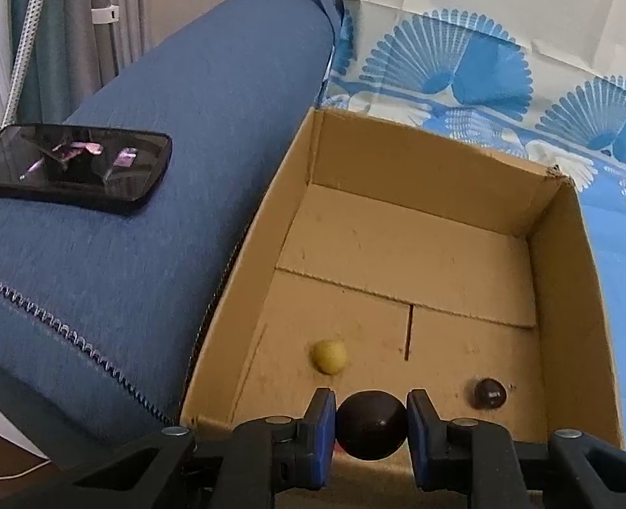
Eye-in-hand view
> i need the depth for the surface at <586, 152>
68.3 cm
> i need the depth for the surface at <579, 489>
6.5 cm
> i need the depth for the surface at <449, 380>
38.5 cm
